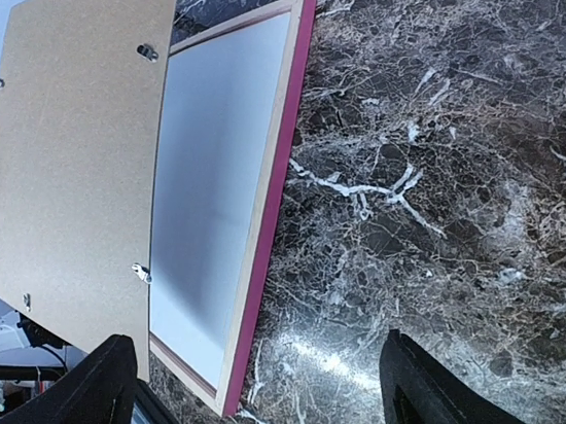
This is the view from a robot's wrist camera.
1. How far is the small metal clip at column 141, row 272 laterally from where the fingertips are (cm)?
9.6 centimetres left, approximately.
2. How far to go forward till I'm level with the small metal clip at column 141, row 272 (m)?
Around 0.150 metres forward.
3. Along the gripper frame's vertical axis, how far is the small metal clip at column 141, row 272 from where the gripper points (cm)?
It's 10.0 centimetres down.
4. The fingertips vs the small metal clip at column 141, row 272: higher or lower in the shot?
The fingertips are lower in the shot.
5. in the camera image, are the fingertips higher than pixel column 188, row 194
No.
